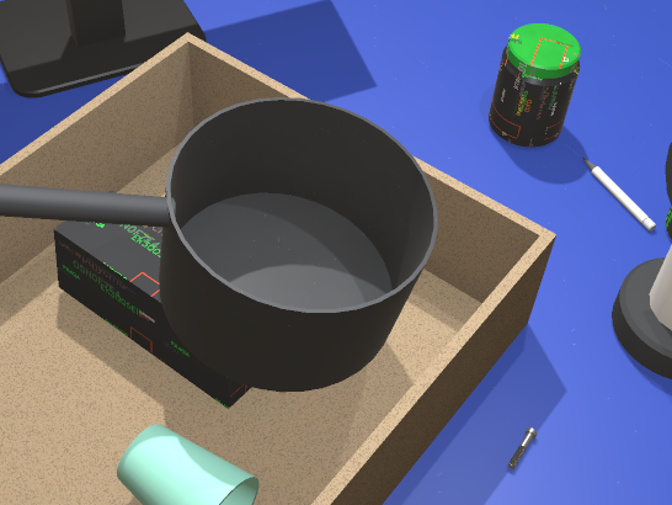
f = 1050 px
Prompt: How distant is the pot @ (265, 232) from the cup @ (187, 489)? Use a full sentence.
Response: A string stretched from the cup @ (187, 489) to the pot @ (265, 232) would measure 23 cm.

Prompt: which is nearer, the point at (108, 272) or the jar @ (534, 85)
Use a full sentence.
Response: In the comparison between the point at (108, 272) and the jar @ (534, 85), the closer to the camera is the point at (108, 272).

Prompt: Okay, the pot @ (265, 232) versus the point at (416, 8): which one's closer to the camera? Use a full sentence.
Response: Comparing the pot @ (265, 232) and the point at (416, 8), the smaller distance from the camera belongs to the pot @ (265, 232).

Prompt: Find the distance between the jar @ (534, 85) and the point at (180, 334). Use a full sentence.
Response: A straight line from the jar @ (534, 85) to the point at (180, 334) would be 44 cm long.

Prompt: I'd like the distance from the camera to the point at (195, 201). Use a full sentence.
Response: Seen from the camera, the point at (195, 201) lies at a depth of 85 cm.

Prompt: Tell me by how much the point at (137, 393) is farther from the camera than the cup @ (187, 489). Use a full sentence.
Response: The depth gap between the cup @ (187, 489) and the farther point at (137, 393) is 13 cm.

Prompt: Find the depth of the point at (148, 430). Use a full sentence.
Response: The point at (148, 430) is at a depth of 78 cm.

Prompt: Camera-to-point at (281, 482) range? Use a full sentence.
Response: In this image, the depth of the point at (281, 482) is roughly 82 cm.

